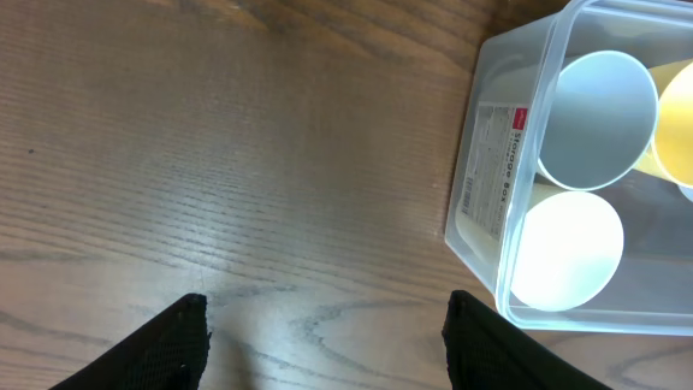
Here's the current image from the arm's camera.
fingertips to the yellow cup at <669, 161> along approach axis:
0.138 metres
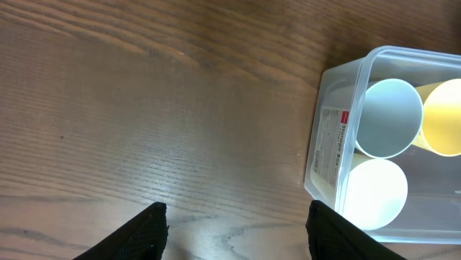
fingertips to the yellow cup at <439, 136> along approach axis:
0.143 metres
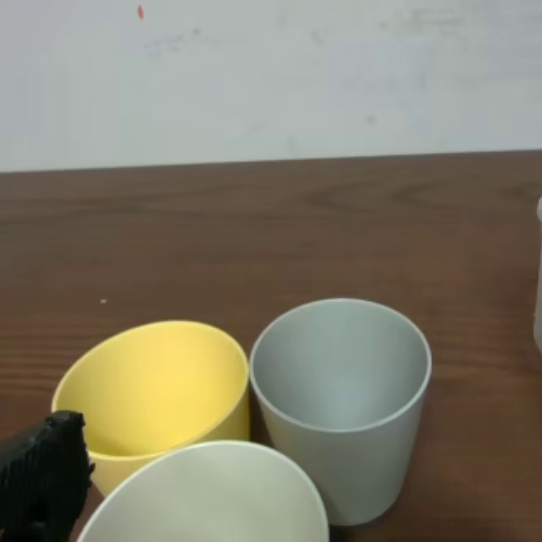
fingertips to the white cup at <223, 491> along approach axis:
0.062 metres
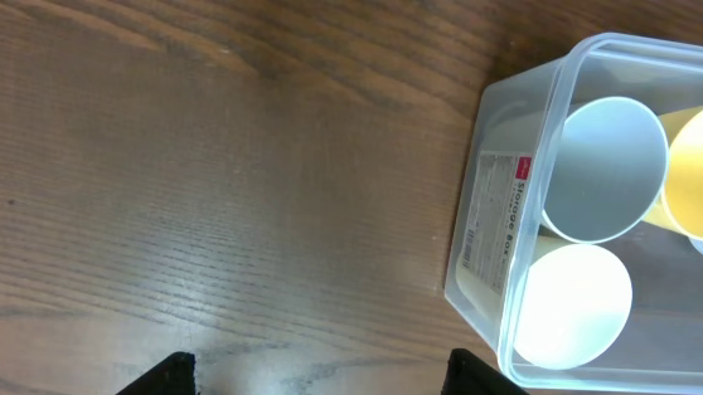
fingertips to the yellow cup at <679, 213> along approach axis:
0.139 metres
